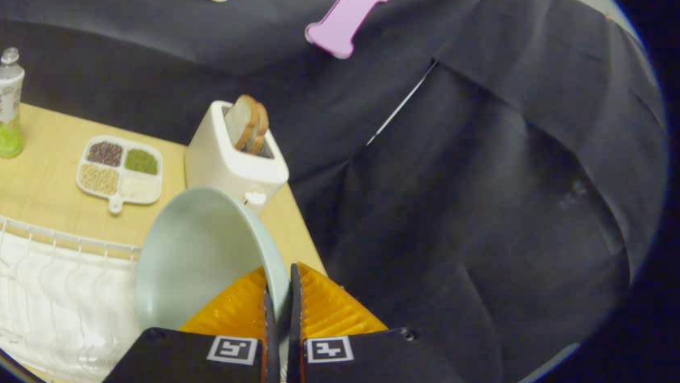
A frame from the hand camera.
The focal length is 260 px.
Operator: please estimate depth for the white four-compartment tray at (120, 168)
Report lengths in centimetres. Digits only.
Robot: 36.2
Operator: Quick one: the surface at (394, 141) nearer the lens than the white boxy toaster at (232, 167)? Return a boolean.
Robot: false
Operator: Does the surface at (272, 346) lie farther from the camera than the surface at (401, 103)? Return a boolean.
Robot: false
Operator: Could you estimate how far the surface at (221, 74) is from the camera? Report lengths in centimetres. Digits only.
Robot: 51.1
Operator: How far away does the surface at (284, 227) sit from the point where this was shot? Report lengths in centimetres. Digits only.
Robot: 57.6
